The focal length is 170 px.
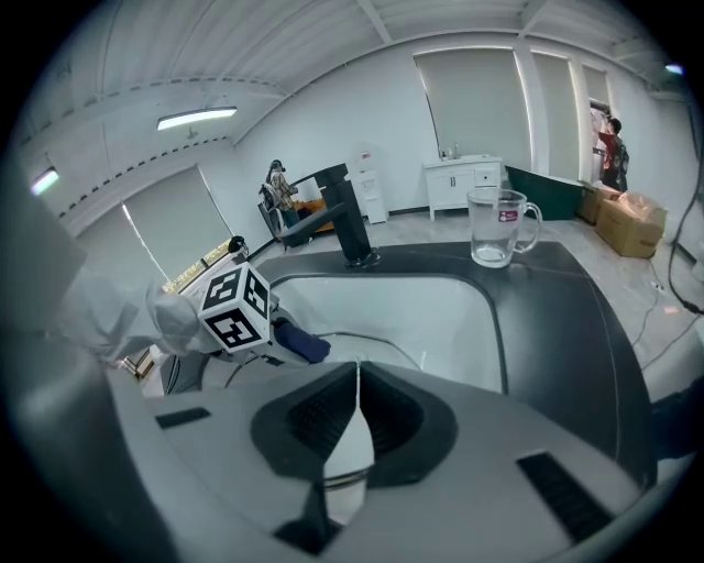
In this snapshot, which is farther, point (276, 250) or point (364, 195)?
point (276, 250)

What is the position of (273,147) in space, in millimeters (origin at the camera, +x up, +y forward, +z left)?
(2716, 2593, 1708)

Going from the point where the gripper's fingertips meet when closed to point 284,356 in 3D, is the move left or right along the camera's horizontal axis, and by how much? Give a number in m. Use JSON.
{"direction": "left", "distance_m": 0.107}

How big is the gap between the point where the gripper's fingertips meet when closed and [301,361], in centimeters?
19.3

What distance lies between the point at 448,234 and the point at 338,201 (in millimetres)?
1952

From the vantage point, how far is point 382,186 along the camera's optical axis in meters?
2.55

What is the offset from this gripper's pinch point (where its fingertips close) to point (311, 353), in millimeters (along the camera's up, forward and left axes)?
(-71, 161, 72)

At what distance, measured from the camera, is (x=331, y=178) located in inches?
8.79

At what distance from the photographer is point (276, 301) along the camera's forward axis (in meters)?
0.24

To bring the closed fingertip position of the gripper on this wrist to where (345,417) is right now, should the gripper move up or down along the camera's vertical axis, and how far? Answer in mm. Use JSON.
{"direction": "down", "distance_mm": 22}

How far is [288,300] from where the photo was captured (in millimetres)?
389

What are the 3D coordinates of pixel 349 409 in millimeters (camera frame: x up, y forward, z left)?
(-73, 81, 5)

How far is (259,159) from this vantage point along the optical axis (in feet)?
9.33

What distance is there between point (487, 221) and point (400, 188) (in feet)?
9.13

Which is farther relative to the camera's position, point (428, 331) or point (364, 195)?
point (364, 195)

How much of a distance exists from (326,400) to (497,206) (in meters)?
0.25

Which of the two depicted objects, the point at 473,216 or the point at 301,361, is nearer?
the point at 473,216

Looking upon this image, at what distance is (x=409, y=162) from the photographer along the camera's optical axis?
7.088 feet

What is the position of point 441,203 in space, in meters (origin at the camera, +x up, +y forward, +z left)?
(1.081, 2.027, -1.158)

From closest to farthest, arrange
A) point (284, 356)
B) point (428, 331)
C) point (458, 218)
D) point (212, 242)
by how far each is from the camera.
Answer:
point (284, 356) < point (428, 331) < point (458, 218) < point (212, 242)

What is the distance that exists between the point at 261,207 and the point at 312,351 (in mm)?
4095

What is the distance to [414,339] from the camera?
0.28 m

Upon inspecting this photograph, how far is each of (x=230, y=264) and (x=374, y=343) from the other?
4011mm

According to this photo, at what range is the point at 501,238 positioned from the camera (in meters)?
0.17

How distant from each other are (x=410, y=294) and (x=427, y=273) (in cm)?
4.6

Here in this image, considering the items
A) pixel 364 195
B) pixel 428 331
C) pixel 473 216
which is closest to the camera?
pixel 473 216

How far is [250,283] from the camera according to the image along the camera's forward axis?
0.605ft
